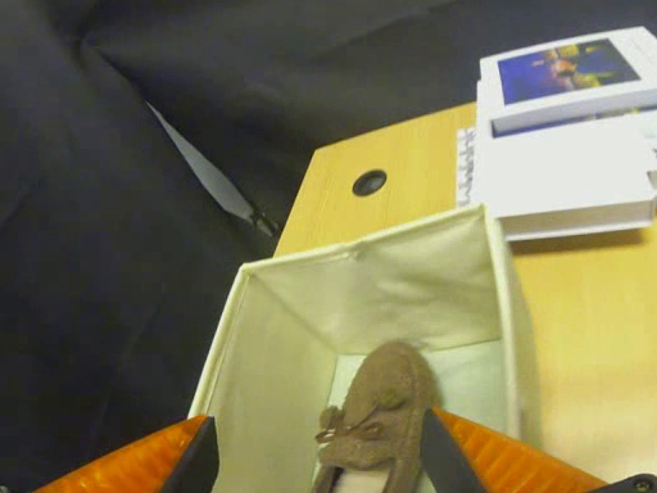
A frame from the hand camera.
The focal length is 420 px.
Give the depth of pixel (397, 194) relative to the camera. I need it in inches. About 22.2 in
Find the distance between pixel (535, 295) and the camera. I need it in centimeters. About 34.6 cm
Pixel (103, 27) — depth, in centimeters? About 67.6 cm
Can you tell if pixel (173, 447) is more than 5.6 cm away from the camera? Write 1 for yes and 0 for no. 1
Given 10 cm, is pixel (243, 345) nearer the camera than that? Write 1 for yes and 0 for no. 0
